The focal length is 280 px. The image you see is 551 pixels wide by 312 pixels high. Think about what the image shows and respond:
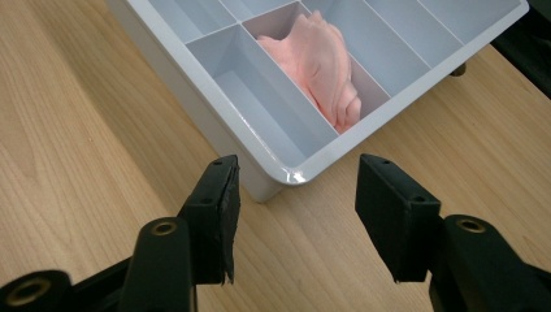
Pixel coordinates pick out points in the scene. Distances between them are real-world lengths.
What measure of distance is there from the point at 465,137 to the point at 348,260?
18.5 centimetres

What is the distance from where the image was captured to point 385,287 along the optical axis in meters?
0.204

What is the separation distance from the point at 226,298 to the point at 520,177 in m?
0.299

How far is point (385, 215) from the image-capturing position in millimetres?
80

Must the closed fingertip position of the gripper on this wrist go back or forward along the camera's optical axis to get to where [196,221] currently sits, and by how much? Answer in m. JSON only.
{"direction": "back", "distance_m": 0.042}

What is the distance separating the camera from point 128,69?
0.737 feet

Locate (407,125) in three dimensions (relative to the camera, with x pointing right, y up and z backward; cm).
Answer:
(12.7, 2.9, -27.1)

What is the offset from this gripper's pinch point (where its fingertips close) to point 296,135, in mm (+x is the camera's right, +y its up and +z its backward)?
(8, 22, -107)

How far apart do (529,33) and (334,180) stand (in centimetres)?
228.5

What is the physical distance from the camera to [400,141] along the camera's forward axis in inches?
10.26

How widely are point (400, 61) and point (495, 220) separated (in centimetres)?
16.5

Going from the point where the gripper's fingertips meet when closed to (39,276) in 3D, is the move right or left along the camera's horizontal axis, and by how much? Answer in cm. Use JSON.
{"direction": "left", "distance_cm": 5.5}

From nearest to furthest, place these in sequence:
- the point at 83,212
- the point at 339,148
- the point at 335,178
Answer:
the point at 339,148
the point at 83,212
the point at 335,178

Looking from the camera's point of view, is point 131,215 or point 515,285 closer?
point 515,285

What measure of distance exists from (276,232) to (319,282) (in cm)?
4.5

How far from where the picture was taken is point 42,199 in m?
0.176

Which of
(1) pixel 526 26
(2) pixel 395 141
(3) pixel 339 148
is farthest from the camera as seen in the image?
(1) pixel 526 26

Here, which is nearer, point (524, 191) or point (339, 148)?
point (339, 148)

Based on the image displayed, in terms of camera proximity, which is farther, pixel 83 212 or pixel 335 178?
pixel 335 178

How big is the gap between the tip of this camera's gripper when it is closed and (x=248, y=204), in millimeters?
100

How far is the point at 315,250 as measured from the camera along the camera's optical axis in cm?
20.3

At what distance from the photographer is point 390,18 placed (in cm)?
29.5

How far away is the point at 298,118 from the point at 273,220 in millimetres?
76

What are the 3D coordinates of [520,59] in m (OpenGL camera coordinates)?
(1.457, 0.573, -1.666)

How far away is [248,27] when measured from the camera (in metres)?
0.212

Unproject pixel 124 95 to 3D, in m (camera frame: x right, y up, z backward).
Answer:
(-0.116, 0.046, -0.215)

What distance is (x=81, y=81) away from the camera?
0.212 meters
